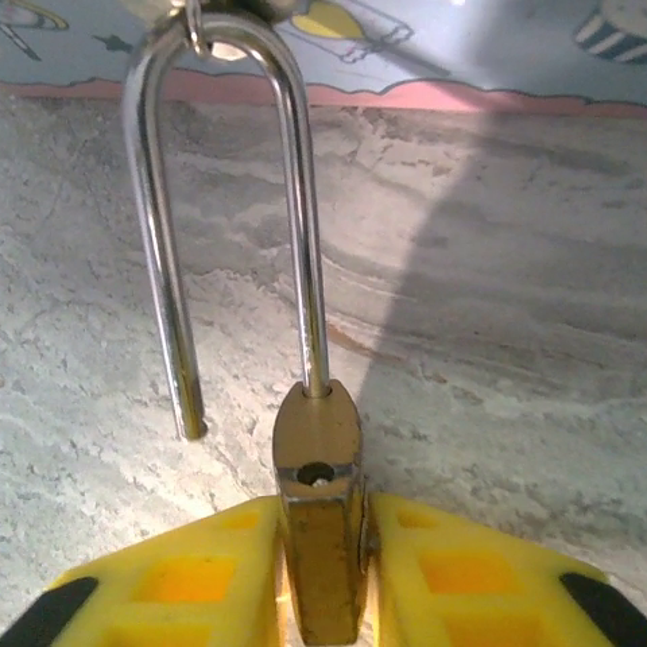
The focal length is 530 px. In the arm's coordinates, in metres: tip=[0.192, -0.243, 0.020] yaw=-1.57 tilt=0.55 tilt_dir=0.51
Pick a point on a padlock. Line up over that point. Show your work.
Padlock: at (316, 432)
Where the gripper would land: (322, 523)
Error right in the image ~ 0.003 m
Error up in the image ~ 0.018 m
Image right, in the arm's axes = (cos(yaw), sin(yaw)) = (cos(-1.57), sin(-1.57)) = (0.001, -1.000)
Image up, in the arm's axes = (-sin(yaw), cos(yaw)) = (1.000, 0.001)
Move = error right * image right + error up * image up = 0.003 * (0.001, -1.000) + 0.018 * (1.000, 0.001) = (0.018, -0.003) m
Target = tip + move = (0.192, -0.243) + (0.018, -0.003) = (0.210, -0.246) m
Length of the move = sqrt(0.018**2 + (-0.003)**2) = 0.018 m
Lined up before the move (within 0.02 m)? 0.018 < 0.02, so yes
